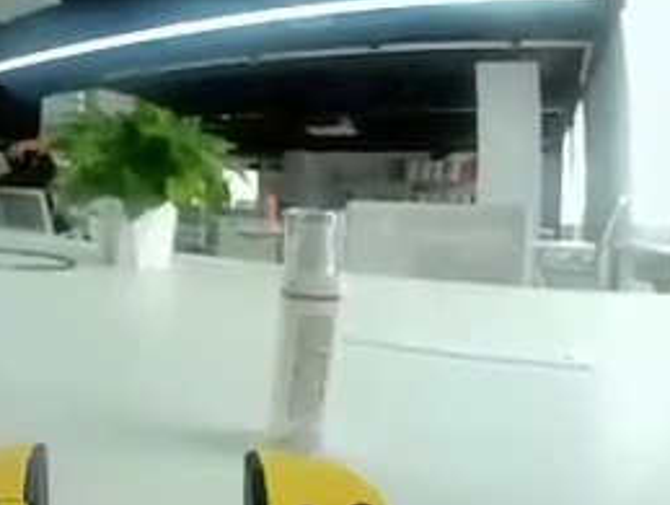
Query: For this image, determine the depth of pixel 278,146.
Result: roughly 547 centimetres
Query: For this image, determine the depth of the potted plant @ 140,174.
Result: roughly 90 centimetres
Query: For this image, determine the depth of pixel 466,11.
Result: roughly 426 centimetres
Query: For this image, determine the depth of the table @ 554,459.
Result: roughly 27 centimetres
Query: For this image, determine the depth of the slim bottle @ 306,325.
Result: roughly 26 centimetres
Query: For this image, determine the depth of pixel 591,190.
Result: roughly 489 centimetres
Query: Estimate depth: pixel 265,81.
Result: roughly 529 centimetres
Query: Which is farther from the spot the photo was taken from, pixel 464,332 or pixel 544,89?
Result: pixel 544,89
